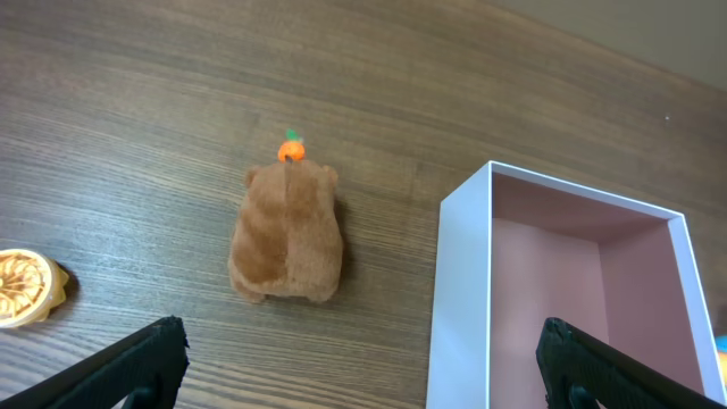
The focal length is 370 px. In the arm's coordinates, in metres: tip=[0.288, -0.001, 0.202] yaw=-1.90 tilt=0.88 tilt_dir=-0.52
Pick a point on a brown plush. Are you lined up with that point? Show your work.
Brown plush: pixel (286, 253)
Where the gripper would land if lowered vertically: (298, 352)
Error right in the picture ~ -0.017 m
Error up in the picture ~ 0.056 m
Picture right, in the arm's axes = (cos(yaw), sin(yaw)) = (cos(-1.90), sin(-1.90)) = (-0.323, -0.946)
Picture up, in the arm's axes = (-sin(yaw), cos(yaw)) = (0.946, -0.323)
Move = error right * picture right + error up * picture up = -0.017 * (-0.323, -0.946) + 0.056 * (0.946, -0.323) = (0.058, -0.002) m
Target = tip + move = (0.288, -0.001) + (0.058, -0.002) = (0.346, -0.003) m
Distance to move = sqrt(0.058**2 + (-0.002)**2) = 0.058 m
Lined up (within 0.02 m)? 0.058 >= 0.02, so no
